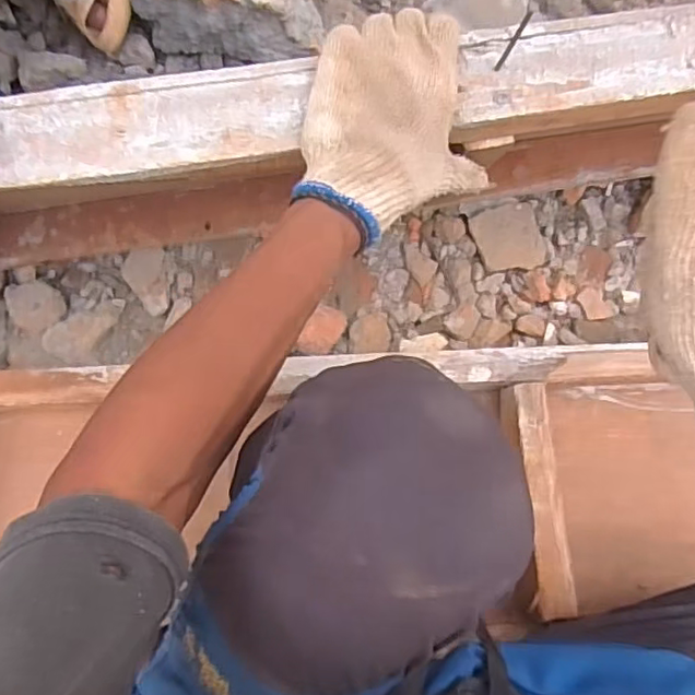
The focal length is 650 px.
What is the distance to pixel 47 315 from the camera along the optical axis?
0.708 m

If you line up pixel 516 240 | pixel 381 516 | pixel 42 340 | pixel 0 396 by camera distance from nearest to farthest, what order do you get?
pixel 381 516
pixel 0 396
pixel 42 340
pixel 516 240

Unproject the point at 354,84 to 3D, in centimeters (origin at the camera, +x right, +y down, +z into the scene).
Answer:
(0.4, -16.6, 40.6)

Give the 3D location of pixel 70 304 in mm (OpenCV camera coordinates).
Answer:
(-315, -49, 726)

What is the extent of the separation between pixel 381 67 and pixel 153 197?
14.34 inches

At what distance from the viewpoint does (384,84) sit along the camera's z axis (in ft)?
1.327

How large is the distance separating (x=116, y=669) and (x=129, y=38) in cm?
73.2

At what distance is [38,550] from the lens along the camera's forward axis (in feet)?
0.811

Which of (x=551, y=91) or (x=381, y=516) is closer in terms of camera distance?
(x=381, y=516)

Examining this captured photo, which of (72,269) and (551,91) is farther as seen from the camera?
(72,269)

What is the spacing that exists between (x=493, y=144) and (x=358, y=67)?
134 mm

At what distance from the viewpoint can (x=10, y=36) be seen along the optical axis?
2.522 ft

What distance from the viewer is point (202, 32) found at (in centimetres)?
74.2

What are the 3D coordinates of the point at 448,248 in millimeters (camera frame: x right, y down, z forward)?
(123, -121, 801)

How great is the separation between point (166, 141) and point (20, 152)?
0.311 ft

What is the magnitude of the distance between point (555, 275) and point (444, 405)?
23.61 inches

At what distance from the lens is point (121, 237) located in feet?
2.260

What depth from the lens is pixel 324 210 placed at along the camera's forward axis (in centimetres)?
38.2

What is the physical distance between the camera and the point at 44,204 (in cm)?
65.2

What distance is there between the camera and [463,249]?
0.802 metres

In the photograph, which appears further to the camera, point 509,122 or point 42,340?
point 42,340

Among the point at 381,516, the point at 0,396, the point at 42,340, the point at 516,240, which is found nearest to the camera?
the point at 381,516

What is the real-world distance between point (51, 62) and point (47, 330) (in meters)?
0.322
